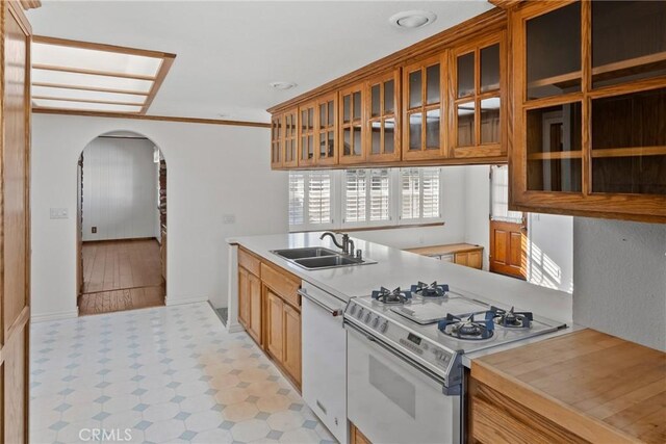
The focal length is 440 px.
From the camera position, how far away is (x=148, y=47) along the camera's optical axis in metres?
2.41

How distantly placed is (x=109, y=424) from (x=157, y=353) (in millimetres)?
1103

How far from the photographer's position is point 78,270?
16.5ft

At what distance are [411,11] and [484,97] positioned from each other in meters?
0.49

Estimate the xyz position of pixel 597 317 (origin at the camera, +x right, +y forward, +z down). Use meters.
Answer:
(1.05, 1.74, 0.38)

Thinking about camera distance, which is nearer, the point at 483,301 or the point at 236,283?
the point at 483,301

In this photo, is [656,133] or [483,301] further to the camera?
[483,301]

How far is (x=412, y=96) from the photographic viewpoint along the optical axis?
2.44 m

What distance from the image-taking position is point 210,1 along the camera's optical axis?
1.81m

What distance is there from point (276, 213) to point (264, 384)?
9.08 feet

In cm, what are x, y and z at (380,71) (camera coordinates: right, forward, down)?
(29, 269, -93)

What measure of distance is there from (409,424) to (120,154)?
33.4ft

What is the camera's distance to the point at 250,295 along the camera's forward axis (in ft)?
12.7

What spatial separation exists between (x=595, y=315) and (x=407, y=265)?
138 centimetres

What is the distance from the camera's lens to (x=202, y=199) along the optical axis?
5.21 metres

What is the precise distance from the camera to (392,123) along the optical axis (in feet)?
8.52

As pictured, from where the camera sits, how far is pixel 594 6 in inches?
53.8

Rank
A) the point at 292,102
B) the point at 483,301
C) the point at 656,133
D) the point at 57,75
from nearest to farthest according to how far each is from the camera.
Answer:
the point at 656,133
the point at 483,301
the point at 57,75
the point at 292,102

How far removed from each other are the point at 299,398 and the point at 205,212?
2911 millimetres

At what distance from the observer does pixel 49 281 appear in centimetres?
457

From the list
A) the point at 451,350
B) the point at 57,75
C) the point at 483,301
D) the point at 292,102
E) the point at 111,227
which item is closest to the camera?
the point at 451,350

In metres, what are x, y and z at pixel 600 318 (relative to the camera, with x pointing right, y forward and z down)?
(1.05, 1.73, 0.38)

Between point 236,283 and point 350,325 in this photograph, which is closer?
point 350,325
